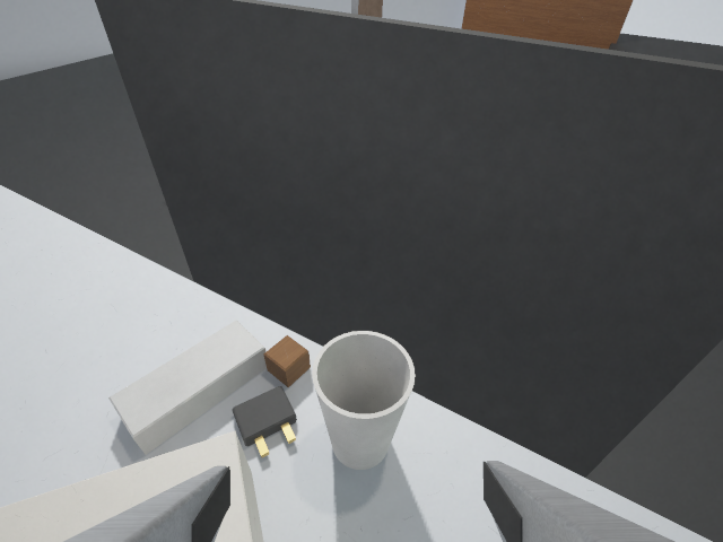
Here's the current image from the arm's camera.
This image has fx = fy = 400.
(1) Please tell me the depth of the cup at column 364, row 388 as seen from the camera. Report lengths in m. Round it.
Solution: 0.32 metres.
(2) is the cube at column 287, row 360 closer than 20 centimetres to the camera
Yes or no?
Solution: No.
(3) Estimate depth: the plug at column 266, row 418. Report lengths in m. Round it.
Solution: 0.32 metres.
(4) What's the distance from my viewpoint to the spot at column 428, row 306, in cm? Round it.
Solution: 68 centimetres.
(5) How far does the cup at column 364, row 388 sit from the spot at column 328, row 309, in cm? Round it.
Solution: 53 centimetres.
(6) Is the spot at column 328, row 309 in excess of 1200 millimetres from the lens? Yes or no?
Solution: No.
